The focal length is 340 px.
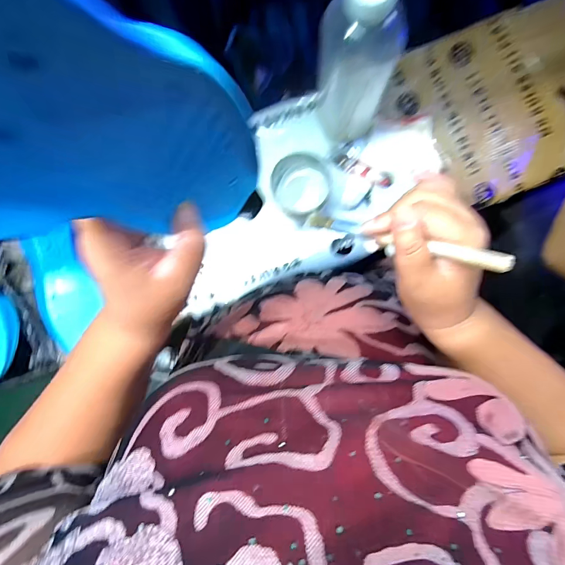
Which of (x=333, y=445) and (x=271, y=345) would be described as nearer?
(x=333, y=445)

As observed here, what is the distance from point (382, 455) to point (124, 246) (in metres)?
0.192

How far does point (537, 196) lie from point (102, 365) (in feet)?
2.354

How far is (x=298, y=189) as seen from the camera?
1.568 ft

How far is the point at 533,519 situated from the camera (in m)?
0.163

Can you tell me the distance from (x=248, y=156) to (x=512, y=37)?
0.505 m

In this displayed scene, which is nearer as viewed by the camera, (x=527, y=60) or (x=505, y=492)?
(x=505, y=492)

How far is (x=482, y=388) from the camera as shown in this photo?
9.40 inches

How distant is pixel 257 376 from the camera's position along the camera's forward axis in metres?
0.230

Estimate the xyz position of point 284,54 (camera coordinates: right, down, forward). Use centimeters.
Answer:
(0.4, -33.7, 52.2)

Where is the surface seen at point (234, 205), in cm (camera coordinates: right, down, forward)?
(-3.6, -5.8, 26.4)

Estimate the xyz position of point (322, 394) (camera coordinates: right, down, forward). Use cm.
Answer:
(2.6, 7.2, 21.8)

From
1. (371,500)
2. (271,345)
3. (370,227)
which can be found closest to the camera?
(371,500)

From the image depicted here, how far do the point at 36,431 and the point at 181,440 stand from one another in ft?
0.573

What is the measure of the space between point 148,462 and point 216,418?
4.6 centimetres

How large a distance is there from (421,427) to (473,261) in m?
0.112

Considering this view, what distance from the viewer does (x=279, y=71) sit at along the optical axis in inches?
20.54

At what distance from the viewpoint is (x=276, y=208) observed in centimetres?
48.8

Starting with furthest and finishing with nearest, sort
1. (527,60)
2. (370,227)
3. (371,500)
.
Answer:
(527,60) > (370,227) > (371,500)

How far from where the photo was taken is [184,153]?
20.2cm

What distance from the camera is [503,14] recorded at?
1.647ft

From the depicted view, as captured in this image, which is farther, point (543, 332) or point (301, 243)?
point (543, 332)

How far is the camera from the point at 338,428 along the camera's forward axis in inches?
7.70
